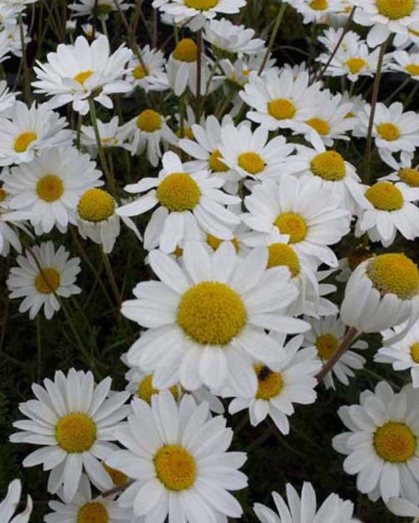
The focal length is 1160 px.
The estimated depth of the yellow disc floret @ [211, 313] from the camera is 26.3 cm.
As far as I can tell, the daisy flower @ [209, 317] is 26.3 cm from the camera.
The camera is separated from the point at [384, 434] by 32.6 cm.
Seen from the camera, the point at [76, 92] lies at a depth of 34.6 cm.
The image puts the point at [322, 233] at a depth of 31.2 cm.
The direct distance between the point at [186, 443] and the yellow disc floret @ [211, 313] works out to 3.9 cm.
